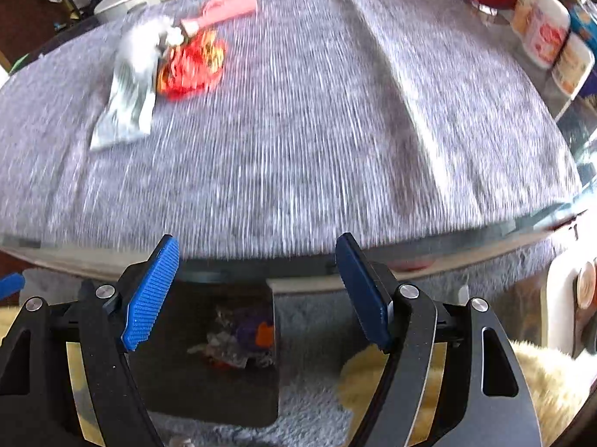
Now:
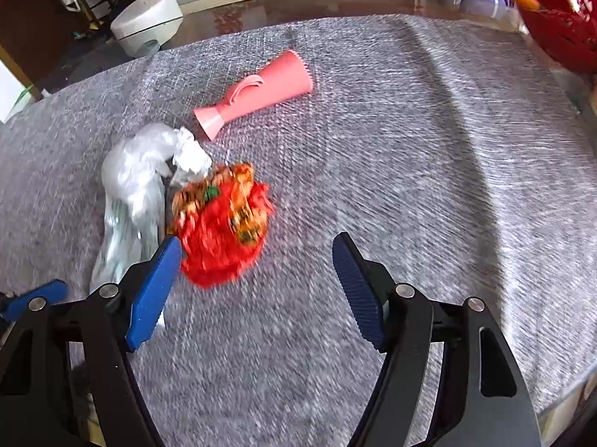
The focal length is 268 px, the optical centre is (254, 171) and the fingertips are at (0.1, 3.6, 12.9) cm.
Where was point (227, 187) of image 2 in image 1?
[200, 35]
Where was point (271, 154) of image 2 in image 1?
[229, 40]
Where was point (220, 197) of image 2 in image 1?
[196, 39]
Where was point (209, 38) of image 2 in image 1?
out of view
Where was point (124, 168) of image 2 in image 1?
[132, 44]
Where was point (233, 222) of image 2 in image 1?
[203, 53]
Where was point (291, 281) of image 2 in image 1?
[240, 92]
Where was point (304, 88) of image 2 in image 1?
[252, 7]
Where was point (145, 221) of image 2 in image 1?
[143, 78]
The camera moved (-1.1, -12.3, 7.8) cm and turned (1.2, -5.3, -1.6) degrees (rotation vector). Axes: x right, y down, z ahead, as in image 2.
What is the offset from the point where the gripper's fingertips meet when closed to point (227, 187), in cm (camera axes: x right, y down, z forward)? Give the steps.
Same point in image 1: (200, 35)
Lens distortion: too large to triangulate
Estimated depth ≈ 13.6 cm
Right of the camera = (x - centre x) · depth / focal length = (227 - 254) · 13.6 / 268 = -1.4 cm
Down from the camera = (y - centre y) · depth / focal length = (187 - 171) · 13.6 / 268 = 0.8 cm
Offset = (right, down, depth) - fingertips = (-1.4, 0.8, 13.6) - (0.1, 3.6, 12.9) = (-1.5, -2.8, 0.7) cm
Is that point where the fingertips would close? no
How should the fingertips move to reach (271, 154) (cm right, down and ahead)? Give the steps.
Same point in image 1: (229, 40)
Lens distortion: too large to triangulate
Estimated depth ≈ 18.8 cm
Right of the camera = (x - centre x) · depth / focal length = (271 - 254) · 18.8 / 268 = 1.2 cm
Down from the camera = (y - centre y) · depth / focal length = (154 - 171) · 18.8 / 268 = -1.2 cm
Offset = (right, down, depth) - fingertips = (1.2, -1.2, 18.8) - (0.1, 3.6, 12.9) = (1.1, -4.8, 5.9) cm
Is that point where the fingertips would close? no
